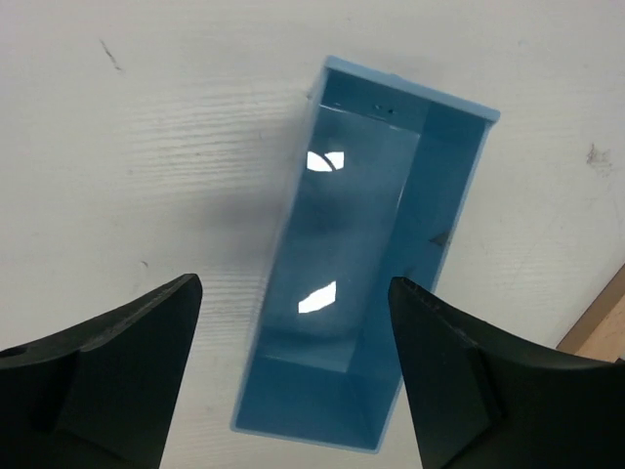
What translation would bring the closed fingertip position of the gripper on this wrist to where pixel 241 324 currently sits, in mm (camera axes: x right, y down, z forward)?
(-37, 36, 90)

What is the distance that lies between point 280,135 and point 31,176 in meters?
0.140

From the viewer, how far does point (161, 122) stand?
8.23 inches

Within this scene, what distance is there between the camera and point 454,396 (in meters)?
0.083

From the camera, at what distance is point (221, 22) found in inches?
7.90

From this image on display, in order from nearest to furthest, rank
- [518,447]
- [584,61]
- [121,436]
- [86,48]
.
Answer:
[518,447] < [121,436] < [86,48] < [584,61]

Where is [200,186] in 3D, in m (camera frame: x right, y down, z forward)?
(-0.062, -0.031, 0.218)

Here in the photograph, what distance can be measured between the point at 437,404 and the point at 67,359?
8.3 cm

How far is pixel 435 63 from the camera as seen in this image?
8.42 inches

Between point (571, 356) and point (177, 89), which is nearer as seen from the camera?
point (571, 356)

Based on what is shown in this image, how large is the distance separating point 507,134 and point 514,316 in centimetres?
11.9

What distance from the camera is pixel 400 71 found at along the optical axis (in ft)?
0.697

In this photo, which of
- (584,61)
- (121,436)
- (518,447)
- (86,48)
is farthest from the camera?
(584,61)

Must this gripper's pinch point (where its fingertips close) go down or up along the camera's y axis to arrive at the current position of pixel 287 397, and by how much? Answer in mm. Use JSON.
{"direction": "down", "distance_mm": 69}

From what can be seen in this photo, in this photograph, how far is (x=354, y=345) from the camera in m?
0.247

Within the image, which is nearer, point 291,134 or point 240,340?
point 291,134

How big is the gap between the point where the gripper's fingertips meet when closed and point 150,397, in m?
0.065

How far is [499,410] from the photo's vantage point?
64 millimetres

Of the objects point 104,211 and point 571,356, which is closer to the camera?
point 571,356

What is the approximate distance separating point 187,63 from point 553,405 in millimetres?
216

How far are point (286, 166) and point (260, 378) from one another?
0.122m

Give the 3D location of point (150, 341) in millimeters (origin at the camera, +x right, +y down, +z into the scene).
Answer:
(-44, 28, 105)

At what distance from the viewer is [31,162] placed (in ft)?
0.683

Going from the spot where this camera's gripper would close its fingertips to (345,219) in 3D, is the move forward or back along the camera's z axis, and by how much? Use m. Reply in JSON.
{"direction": "forward", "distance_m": 0.079}

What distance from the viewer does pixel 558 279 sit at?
9.85 inches

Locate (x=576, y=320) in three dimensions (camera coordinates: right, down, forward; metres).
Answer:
(0.183, 0.055, 0.258)

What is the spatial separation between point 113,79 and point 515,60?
0.736 ft
